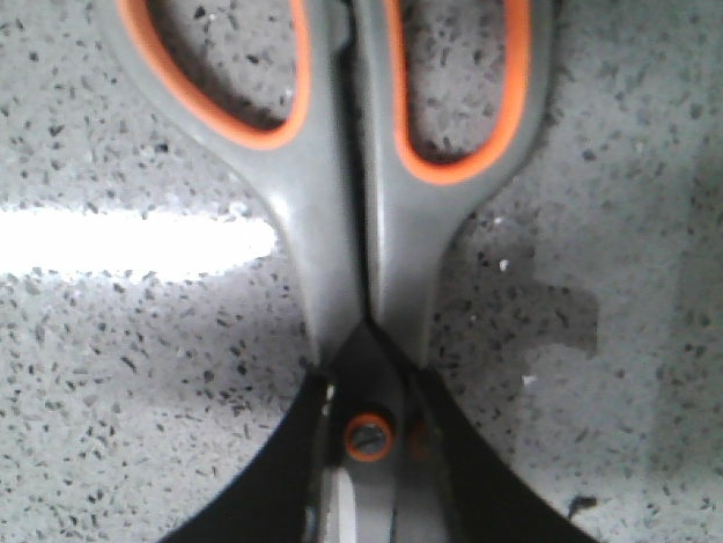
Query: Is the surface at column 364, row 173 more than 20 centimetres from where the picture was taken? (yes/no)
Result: no
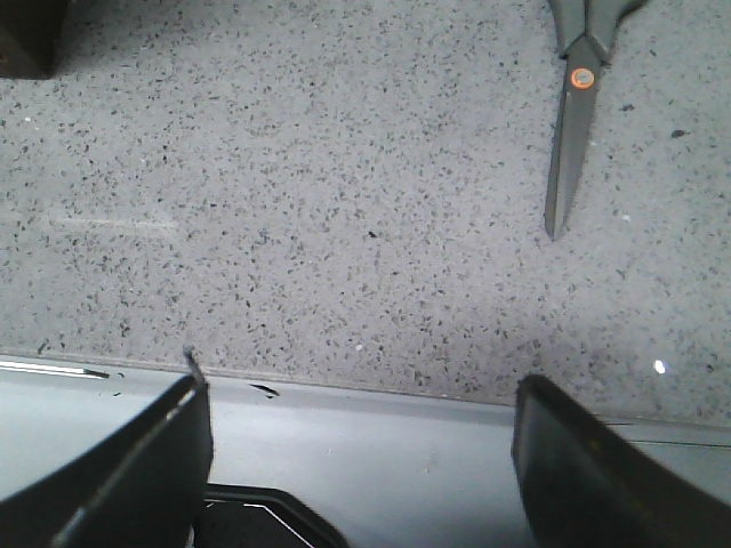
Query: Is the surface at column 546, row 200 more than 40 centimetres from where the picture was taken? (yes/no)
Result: no
